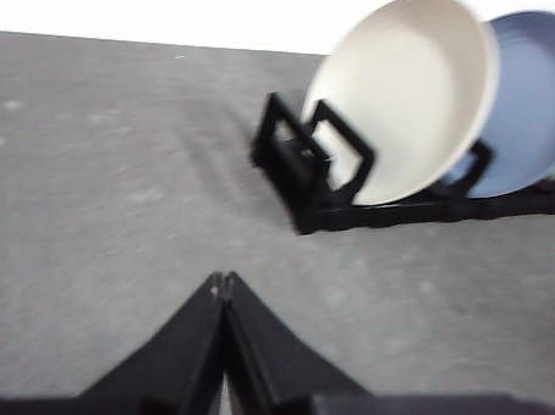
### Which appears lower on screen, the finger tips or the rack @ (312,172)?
the finger tips

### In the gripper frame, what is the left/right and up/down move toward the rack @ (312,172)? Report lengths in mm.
78 mm right; 93 mm down

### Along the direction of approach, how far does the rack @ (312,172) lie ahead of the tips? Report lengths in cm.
~34.2 cm

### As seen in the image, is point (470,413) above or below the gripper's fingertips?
below

